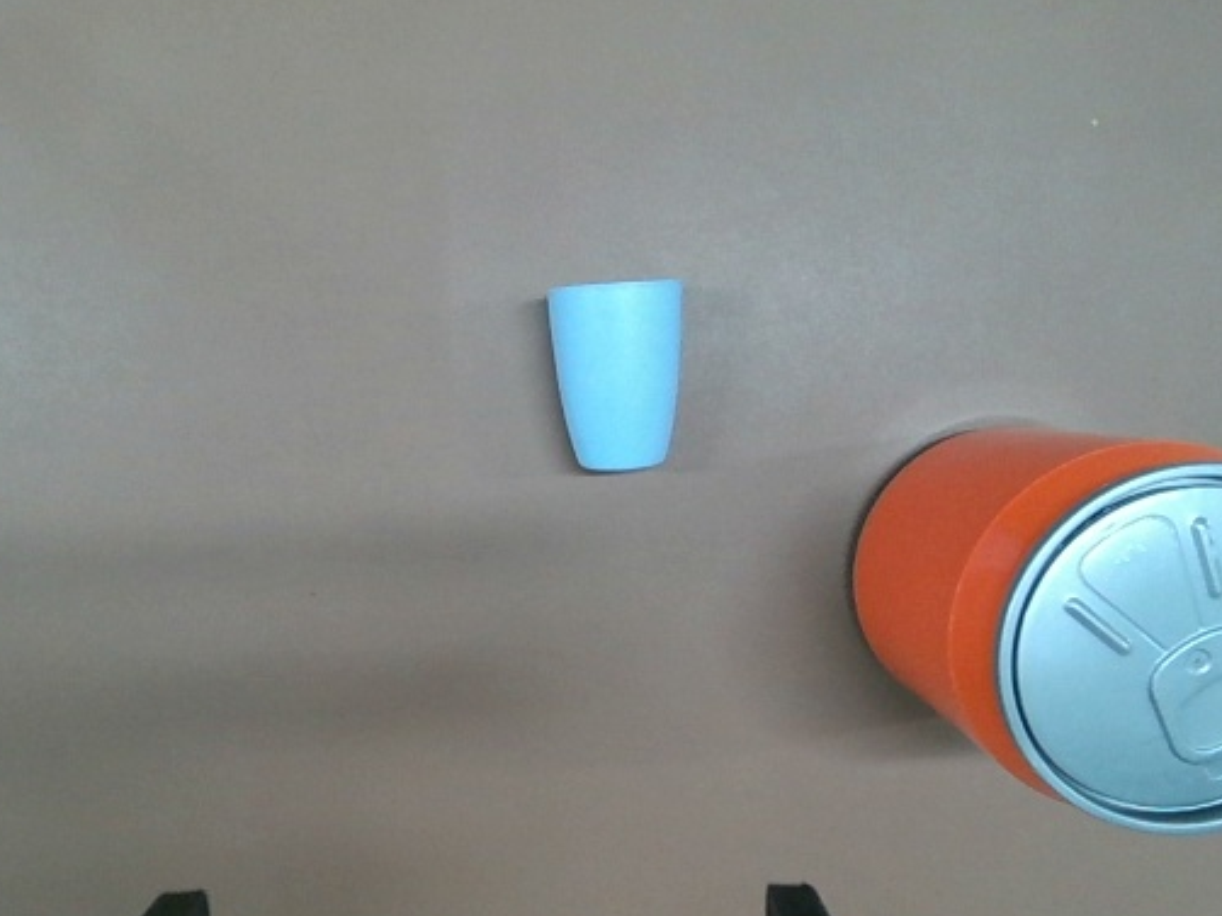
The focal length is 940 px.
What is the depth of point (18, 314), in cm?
60.2
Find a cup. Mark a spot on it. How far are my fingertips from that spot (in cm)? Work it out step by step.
Where the fingertips would meet: at (490, 900), depth ~ 16.4 cm
Cup: at (618, 375), depth ~ 52.9 cm
Ahead = object depth - fingertip depth = 52.9 - 16.4 = 36.5 cm
Right of the fingertips ~ 4.8 cm
Down from the fingertips ~ -16.2 cm
Distance = sqrt(ahead**2 + right**2 + down**2) = sqrt(36.5**2 + 4.8**2 + (-16.2)**2) = 40.2 cm
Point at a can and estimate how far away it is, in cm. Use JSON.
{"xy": [1082, 630], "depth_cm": 40.5}
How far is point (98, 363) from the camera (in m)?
0.60
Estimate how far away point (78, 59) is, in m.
0.57
